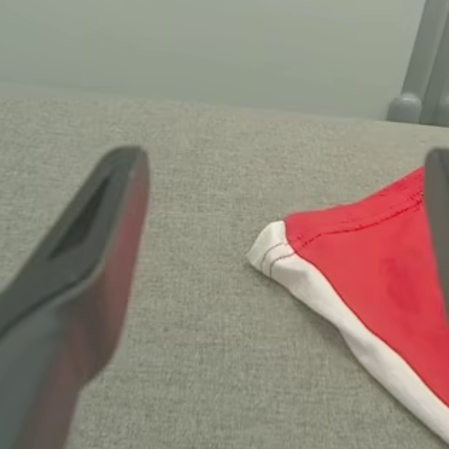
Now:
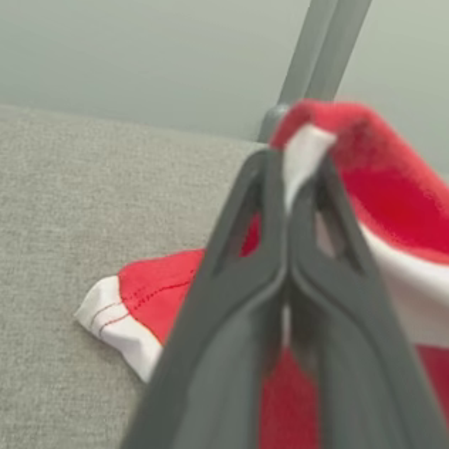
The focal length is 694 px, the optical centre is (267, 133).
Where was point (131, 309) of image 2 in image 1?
[296, 248]
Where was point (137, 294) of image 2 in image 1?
[300, 238]
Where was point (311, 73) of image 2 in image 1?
[434, 59]
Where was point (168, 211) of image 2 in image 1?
[314, 176]
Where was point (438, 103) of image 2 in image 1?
out of view
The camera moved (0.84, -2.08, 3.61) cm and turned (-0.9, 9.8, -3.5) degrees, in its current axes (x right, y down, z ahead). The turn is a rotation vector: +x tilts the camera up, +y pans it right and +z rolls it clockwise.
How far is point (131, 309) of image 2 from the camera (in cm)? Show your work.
In image 1: (296, 248)
Lens distortion: small
Without the rotation = (296, 248) rotated by (0.9, -9.8, 3.5) degrees = (170, 236)
Disparity in y = 236 - 309 = -73 px
Pixels from centre = 236 - 133 = 103 px
Depth = (focal length * move down - pixels from centre * move ahead) / disparity = (694 * (-2.08) - 103 * 3.61) / (-73) = (-1443.52 - 371.83) / (-73) = -1815.35 / (-73) = 24.9 cm
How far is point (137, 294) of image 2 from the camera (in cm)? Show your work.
In image 1: (300, 238)
Lens distortion: small
Without the rotation = (300, 238) rotated by (0.9, -9.8, 3.5) degrees = (175, 226)
Disparity in y = 226 - 294 = -68 px
Pixels from centre = 226 - 133 = 93 px
Depth = (focal length * move down - pixels from centre * move ahead) / disparity = (694 * (-2.08) - 93 * 3.61) / (-68) = (-1443.52 - 335.73) / (-68) = -1779.25 / (-68) = 26.2 cm
